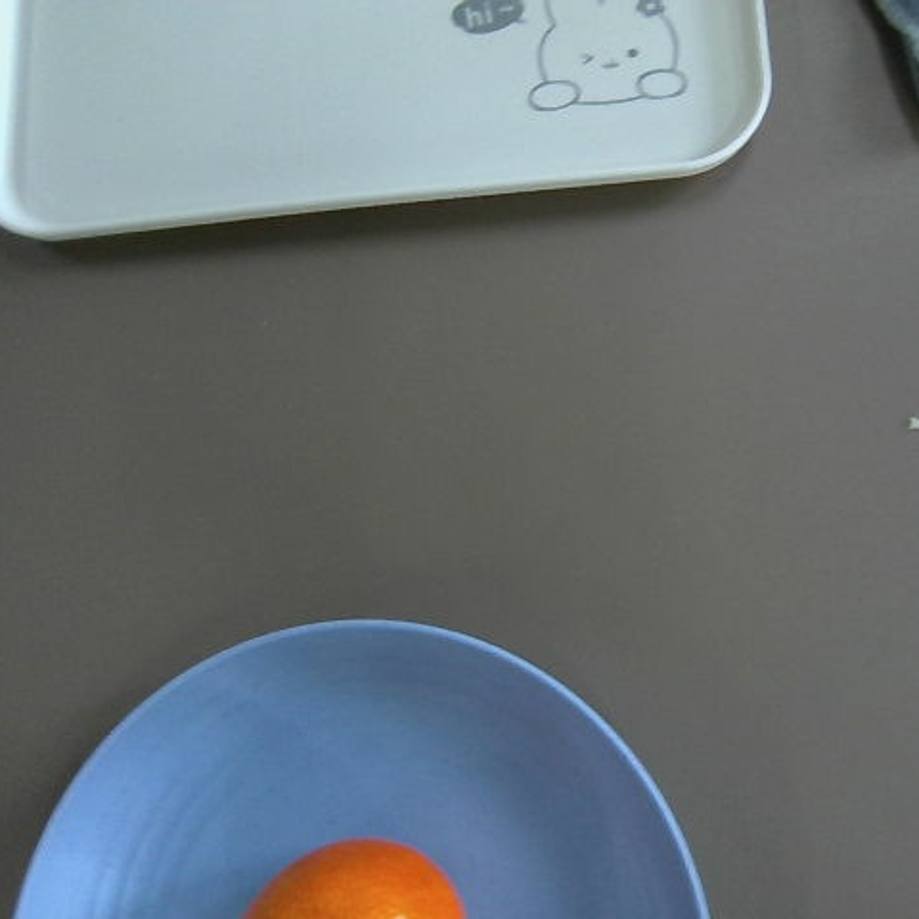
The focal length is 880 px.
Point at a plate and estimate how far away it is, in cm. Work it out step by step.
Position in the image: (313, 736)
Edge pixels: (81, 769), (644, 769)
Apparent span = 644 - 81 = 563 px
True span ≈ 17.9 cm
Distance from the camera = focal length × true span / apparent span = 880 × 17.9 / 563 = 28.0 cm
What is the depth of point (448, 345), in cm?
33.2
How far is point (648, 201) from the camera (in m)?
0.34
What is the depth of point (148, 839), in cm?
29.4
